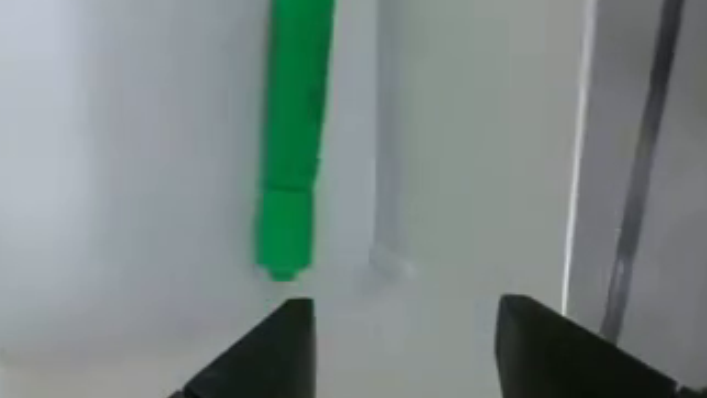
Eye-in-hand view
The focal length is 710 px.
How far to go forward till I'm level with the white tray at pixel x=51, y=117?
about 3.3 inches
Would lining up on the white tray at pixel x=51, y=117 mean heading right? Return a boolean.
false
